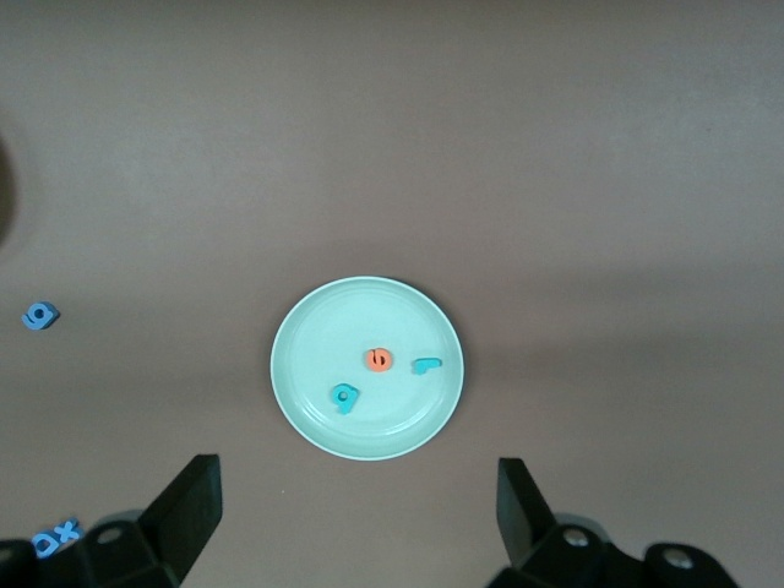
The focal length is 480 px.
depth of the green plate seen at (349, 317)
Approximately 19.5 inches.

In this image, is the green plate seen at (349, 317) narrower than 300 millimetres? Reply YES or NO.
YES

